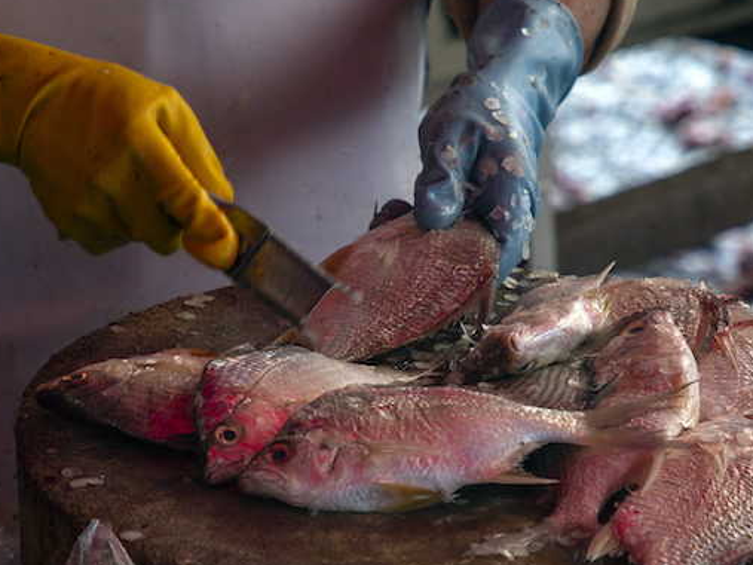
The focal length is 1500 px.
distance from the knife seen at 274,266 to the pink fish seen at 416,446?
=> 0.172 metres
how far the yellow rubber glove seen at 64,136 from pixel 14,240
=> 0.207 metres
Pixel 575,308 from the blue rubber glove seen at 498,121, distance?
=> 0.181 metres
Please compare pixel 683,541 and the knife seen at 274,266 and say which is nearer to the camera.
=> pixel 683,541
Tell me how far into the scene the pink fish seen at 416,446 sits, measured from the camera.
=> 0.784 metres
